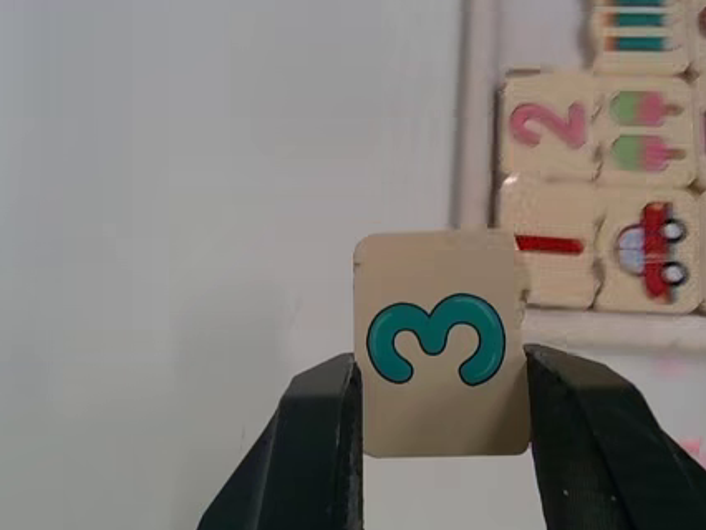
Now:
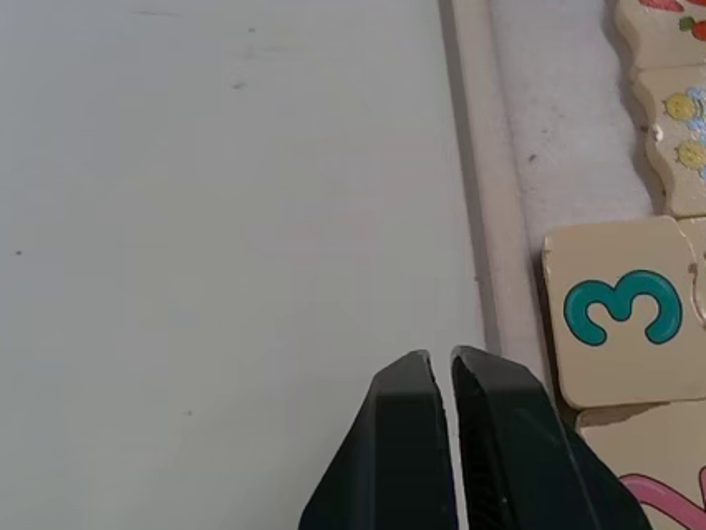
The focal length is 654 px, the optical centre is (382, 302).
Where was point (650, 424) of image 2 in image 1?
[548, 81]
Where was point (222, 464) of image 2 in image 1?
[292, 78]
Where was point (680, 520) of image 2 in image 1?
[552, 129]
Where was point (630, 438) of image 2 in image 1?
[534, 86]
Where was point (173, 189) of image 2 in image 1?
out of view
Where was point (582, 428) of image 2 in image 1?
[507, 78]
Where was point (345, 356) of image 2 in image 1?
[374, 29]
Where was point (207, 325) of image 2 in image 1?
[292, 4]
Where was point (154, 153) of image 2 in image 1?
out of view
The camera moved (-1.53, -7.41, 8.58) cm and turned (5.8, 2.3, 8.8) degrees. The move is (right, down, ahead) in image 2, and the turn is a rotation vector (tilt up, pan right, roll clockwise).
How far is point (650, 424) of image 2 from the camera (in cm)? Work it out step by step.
Same point in image 1: (548, 81)
Lens distortion: small
Without the rotation = (548, 81) rotated by (-5.8, -2.3, -8.8) degrees = (487, 134)
Disparity in y = 134 - 424 = -290 px
Pixels from centre = 134 - 302 = -168 px
Depth = (focal length · move down - pixels from centre · move ahead) / disparity = (654 · (-7.41) - (-168) · 8.58) / (-290) = (-4846.14 - (-1441.44)) / (-290) = -3404.7 / (-290) = 11.7 cm
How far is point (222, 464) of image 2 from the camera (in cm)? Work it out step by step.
Same point in image 1: (292, 78)
Lens distortion: small
Without the rotation = (292, 78) rotated by (-5.8, -2.3, -8.8) degrees = (240, 166)
Disparity in y = 166 - 464 = -298 px
Pixels from centre = 166 - 302 = -136 px
Depth = (focal length · move down - pixels from centre · move ahead) / disparity = (654 · (-7.41) - (-136) · 8.58) / (-298) = (-4846.14 - (-1166.88)) / (-298) = -3679.26 / (-298) = 12.3 cm
